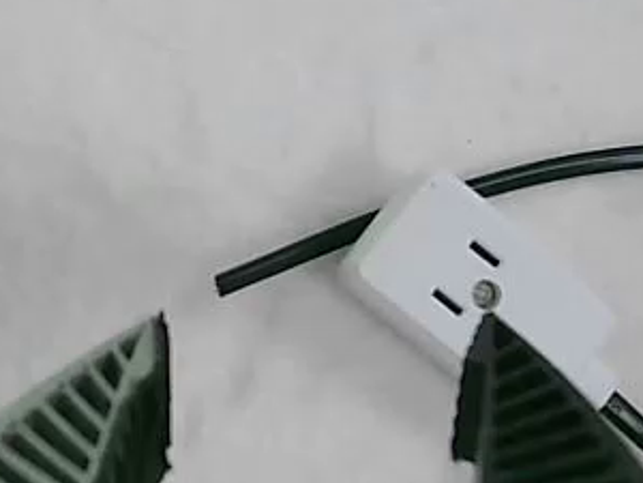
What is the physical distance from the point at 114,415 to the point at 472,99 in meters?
0.117

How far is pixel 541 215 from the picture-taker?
20.1 cm

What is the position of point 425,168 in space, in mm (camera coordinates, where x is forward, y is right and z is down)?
(200, 21, -15)

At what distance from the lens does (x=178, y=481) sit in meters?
0.183

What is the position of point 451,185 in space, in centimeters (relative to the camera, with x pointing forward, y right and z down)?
(18.1, 2.3, -1.0)

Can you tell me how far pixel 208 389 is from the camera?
186mm

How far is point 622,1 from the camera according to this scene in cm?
20.7

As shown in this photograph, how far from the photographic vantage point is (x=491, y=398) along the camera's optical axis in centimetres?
11.8

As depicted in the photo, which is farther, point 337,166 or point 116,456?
point 337,166

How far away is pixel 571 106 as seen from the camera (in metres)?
0.205

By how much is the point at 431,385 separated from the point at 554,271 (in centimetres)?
3.2

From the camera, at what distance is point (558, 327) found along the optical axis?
0.182 meters

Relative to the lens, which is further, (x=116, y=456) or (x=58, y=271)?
(x=58, y=271)

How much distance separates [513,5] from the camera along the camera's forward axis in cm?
20.5

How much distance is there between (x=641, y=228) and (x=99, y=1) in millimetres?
118

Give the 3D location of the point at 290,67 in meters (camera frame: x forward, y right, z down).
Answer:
(0.199, -0.006, -0.036)

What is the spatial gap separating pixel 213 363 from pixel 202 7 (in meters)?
0.072

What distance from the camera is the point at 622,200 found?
20.4 centimetres

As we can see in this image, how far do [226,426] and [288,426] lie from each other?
0.038 feet
